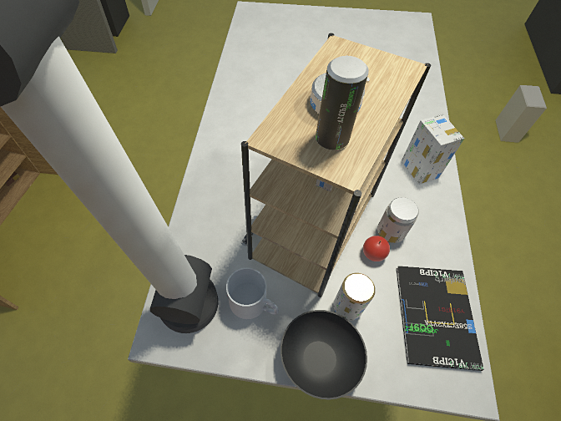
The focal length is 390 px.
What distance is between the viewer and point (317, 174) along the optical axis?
22.78 inches

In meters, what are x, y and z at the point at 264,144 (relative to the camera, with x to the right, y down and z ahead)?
(-0.026, -0.103, 0.606)

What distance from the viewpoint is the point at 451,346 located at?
2.796 ft

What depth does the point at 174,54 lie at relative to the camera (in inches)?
102.98

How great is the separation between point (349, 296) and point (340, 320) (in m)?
0.079

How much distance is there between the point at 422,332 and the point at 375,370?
0.134m

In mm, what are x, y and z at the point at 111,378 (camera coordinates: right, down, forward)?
(-680, 677, 1502)

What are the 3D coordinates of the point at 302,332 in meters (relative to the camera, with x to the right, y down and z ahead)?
(0.047, 0.266, 0.846)

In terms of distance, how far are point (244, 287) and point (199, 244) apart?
0.165 m

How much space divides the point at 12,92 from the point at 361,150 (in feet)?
1.515

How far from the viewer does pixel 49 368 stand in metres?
1.506

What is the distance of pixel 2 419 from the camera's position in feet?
4.592

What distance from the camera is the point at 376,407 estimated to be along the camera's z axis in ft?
4.957

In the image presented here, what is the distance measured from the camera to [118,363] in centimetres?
153.3

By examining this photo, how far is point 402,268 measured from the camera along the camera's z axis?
94.4 cm

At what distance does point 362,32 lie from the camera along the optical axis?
4.817ft

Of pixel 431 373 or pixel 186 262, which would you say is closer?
pixel 186 262

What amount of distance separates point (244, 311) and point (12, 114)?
59.4 centimetres

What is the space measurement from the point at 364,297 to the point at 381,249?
17.4 centimetres
